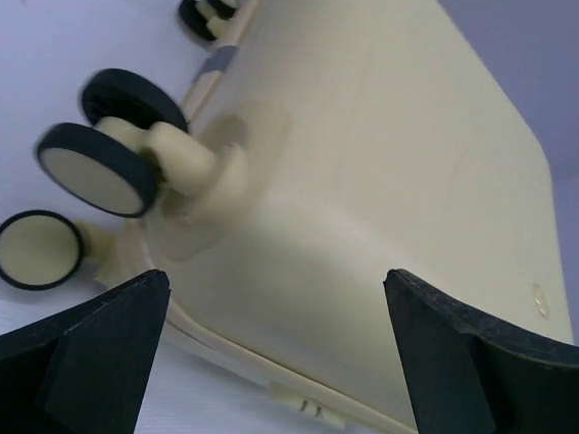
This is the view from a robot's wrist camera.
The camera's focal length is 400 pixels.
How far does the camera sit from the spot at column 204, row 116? 240 mm
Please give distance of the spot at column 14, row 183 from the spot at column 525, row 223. 424 mm
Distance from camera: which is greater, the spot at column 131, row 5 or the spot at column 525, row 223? The spot at column 131, row 5
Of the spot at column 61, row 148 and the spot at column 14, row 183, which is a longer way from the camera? The spot at column 14, row 183
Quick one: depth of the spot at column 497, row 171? 338 mm
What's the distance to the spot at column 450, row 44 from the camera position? 341 mm
